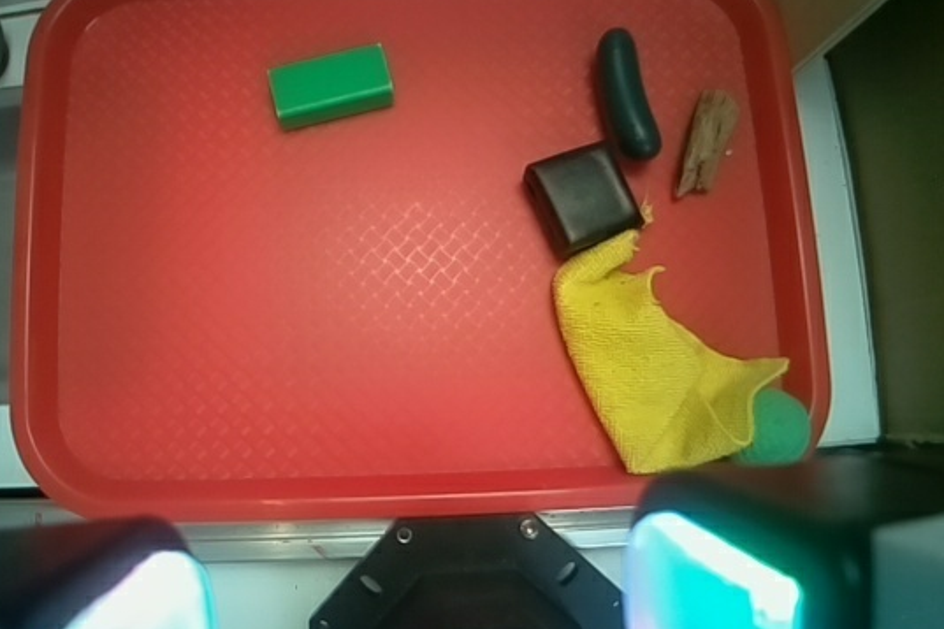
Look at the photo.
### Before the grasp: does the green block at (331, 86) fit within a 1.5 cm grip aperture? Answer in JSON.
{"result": false}

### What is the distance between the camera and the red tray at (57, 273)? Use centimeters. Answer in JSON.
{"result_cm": 29.6}

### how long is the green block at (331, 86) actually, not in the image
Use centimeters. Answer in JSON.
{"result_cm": 6.2}

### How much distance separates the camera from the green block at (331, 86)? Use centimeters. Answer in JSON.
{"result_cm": 29.7}

